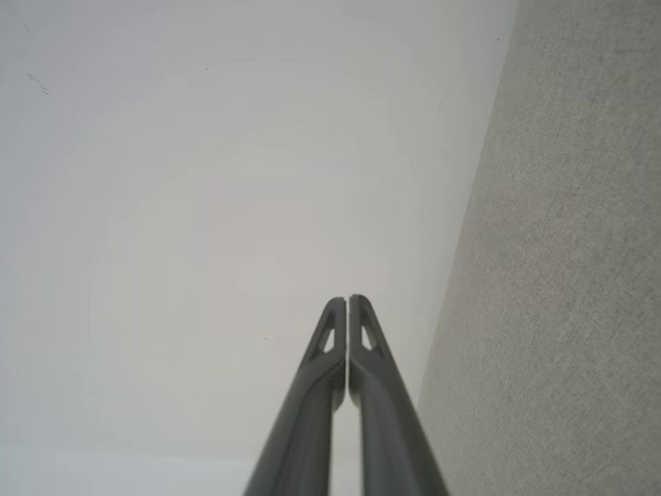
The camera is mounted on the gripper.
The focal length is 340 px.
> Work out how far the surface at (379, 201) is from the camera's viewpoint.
60.3 cm
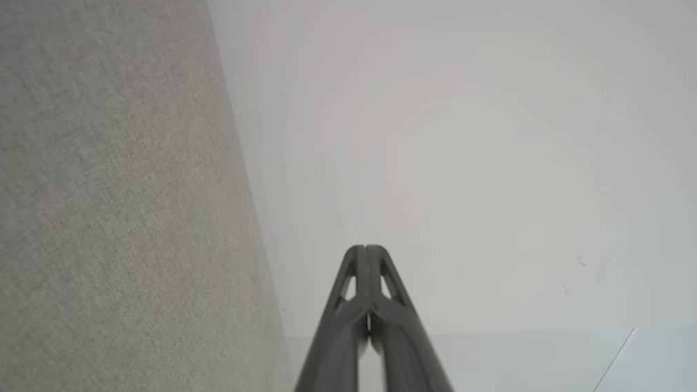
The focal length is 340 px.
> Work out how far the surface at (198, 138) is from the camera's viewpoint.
28.2 cm
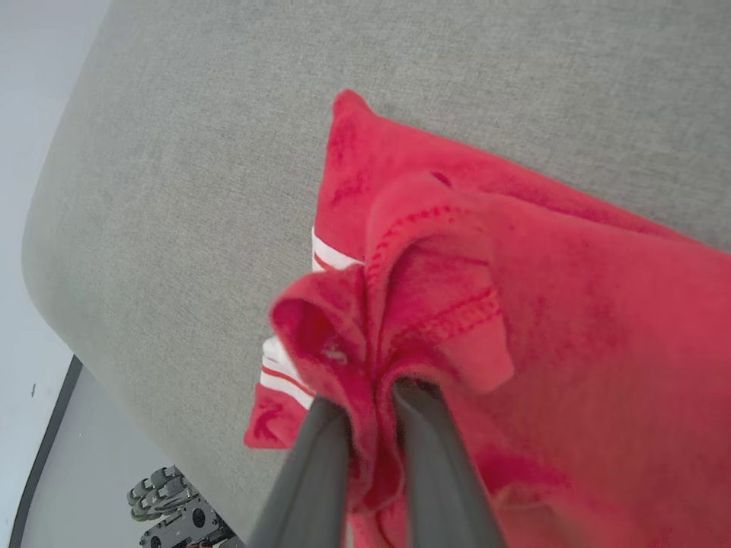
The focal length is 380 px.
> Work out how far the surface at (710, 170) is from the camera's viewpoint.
13.4 cm
